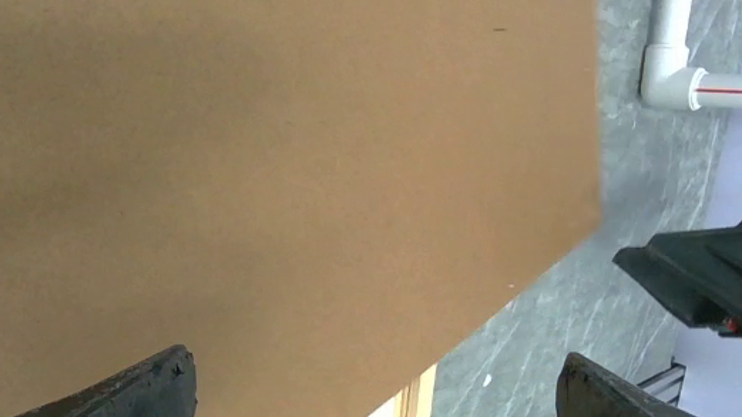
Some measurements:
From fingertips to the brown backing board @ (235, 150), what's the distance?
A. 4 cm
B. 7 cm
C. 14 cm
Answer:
C.
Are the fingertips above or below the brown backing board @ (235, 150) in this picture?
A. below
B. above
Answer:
A.
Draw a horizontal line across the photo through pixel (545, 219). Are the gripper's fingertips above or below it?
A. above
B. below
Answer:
B.
